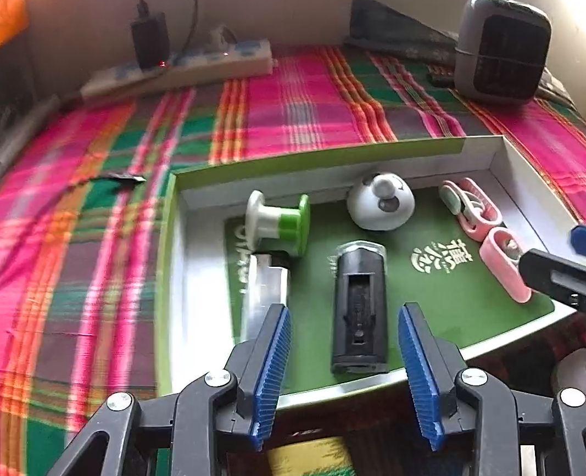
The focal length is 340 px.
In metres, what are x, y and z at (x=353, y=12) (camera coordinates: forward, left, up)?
(0.409, -0.077, 0.328)

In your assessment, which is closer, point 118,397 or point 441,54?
point 118,397

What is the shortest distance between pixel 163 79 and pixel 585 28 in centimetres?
76.9

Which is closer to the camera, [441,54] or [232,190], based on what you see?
[232,190]

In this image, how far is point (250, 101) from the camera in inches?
13.06

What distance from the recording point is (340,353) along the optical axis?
140 millimetres

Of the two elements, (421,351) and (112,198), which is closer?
(421,351)

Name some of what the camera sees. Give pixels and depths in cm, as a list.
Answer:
- green-lined shallow box [321,157]: 21.0 cm
- silver bar [263,292]: 17.0 cm
- black case [360,308]: 15.0 cm
- white round knob [380,210]: 19.5 cm

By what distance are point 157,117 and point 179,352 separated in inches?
10.49

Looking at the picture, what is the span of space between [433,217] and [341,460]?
16.2 cm

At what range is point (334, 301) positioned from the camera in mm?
160

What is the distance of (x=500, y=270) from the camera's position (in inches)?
6.72

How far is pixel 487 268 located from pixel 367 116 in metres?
0.18

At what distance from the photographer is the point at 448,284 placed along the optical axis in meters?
0.18

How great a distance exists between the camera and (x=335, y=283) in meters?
0.17

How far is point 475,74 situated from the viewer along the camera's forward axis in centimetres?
30.3

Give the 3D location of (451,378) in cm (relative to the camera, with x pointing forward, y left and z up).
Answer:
(7.6, -4.0, -3.7)

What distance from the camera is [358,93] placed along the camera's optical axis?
0.34 m
